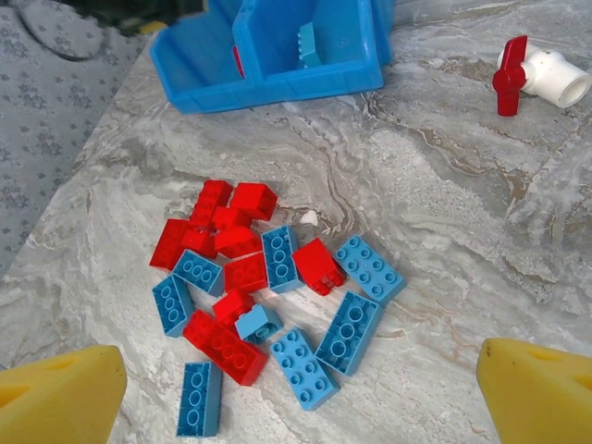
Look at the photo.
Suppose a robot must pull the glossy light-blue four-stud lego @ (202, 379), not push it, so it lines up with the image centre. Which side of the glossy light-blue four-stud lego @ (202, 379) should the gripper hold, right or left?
right
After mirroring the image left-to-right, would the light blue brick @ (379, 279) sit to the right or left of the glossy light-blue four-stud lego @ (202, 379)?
left
